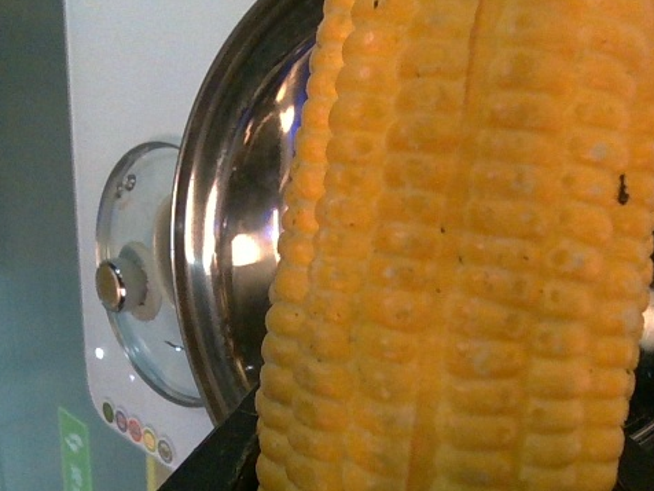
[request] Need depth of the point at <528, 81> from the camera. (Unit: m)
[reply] 0.059m
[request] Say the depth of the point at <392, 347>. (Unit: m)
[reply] 0.061m
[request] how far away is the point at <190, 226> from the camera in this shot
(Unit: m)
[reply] 0.257m
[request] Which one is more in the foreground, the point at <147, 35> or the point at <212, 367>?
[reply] The point at <212, 367>
